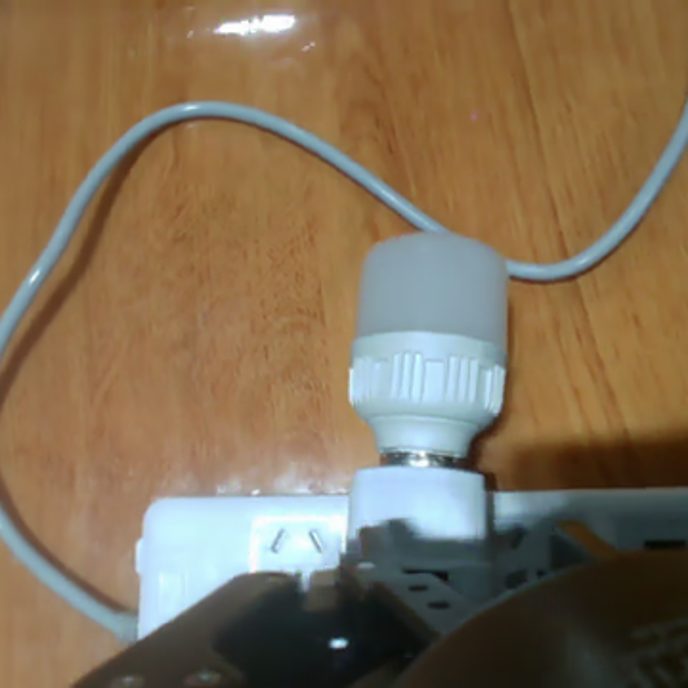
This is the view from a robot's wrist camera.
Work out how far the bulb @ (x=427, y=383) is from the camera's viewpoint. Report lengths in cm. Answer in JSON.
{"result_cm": 25.1}

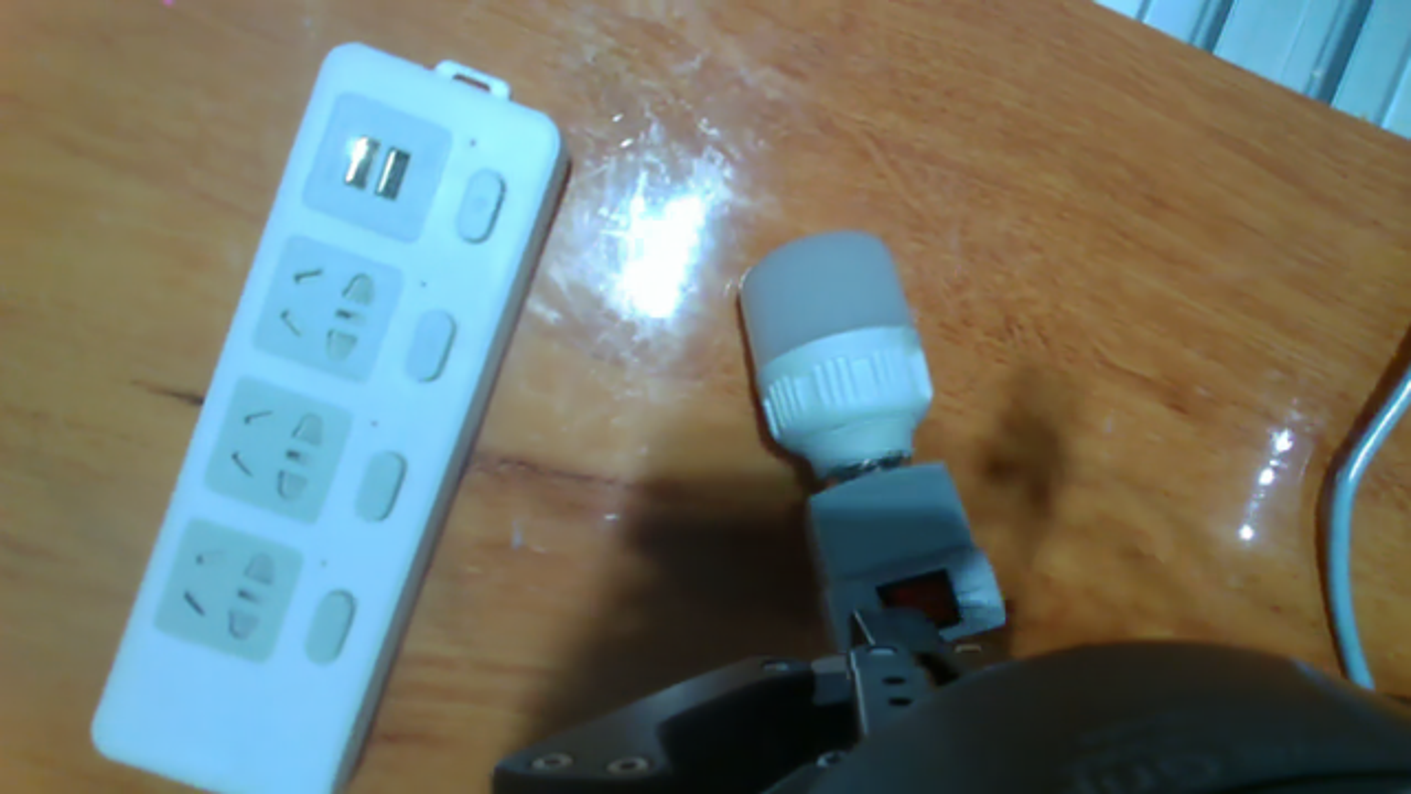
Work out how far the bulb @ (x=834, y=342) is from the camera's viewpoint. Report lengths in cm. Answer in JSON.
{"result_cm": 27.0}

